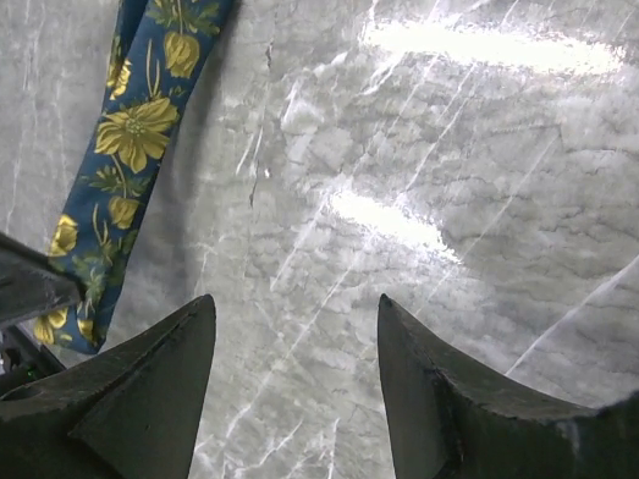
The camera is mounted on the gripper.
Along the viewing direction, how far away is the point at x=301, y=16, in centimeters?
21.0
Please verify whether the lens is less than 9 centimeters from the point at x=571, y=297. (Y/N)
N
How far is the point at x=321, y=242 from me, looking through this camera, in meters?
0.223
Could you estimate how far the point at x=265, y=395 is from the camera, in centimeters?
26.8
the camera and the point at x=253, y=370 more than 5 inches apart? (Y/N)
Y
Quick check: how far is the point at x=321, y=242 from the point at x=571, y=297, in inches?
4.2
